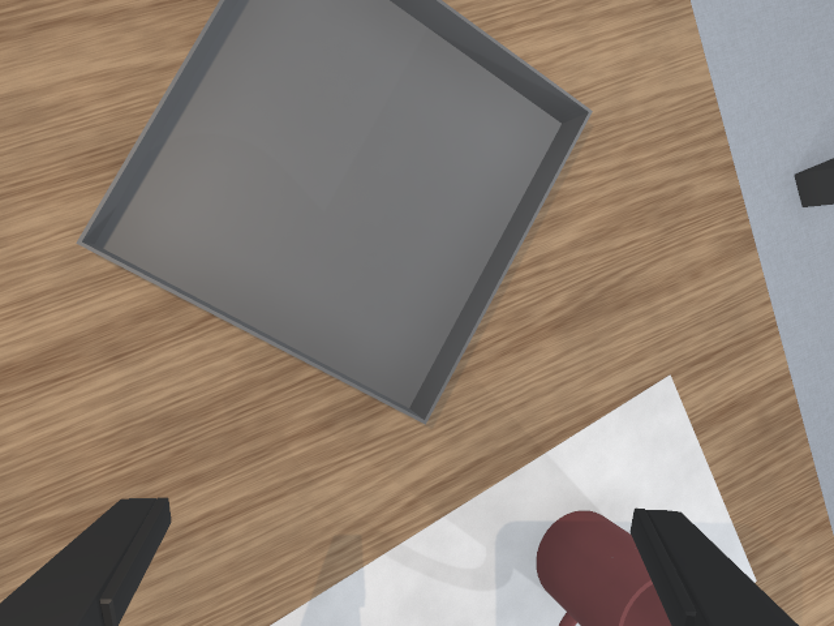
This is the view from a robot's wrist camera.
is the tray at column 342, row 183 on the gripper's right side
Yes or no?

no

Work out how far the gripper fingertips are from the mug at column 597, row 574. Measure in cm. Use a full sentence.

The straight-line distance between the gripper tips and the mug at column 597, row 574 is 33.6 centimetres.

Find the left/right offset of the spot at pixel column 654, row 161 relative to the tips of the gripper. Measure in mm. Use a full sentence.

Laterally, the spot at pixel column 654, row 161 lies away from the gripper tips by 185 millimetres right.

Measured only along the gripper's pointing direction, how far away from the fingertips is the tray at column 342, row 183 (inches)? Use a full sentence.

To be level with the tray at column 342, row 183, the gripper must still advance 12.6 inches.

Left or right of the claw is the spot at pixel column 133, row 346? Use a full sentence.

Relative to the gripper, the spot at pixel column 133, row 346 is on the left.

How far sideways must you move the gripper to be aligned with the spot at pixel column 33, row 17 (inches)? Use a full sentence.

Measured left/right from the fingertips, the spot at pixel column 33, row 17 sits 8.6 inches left.

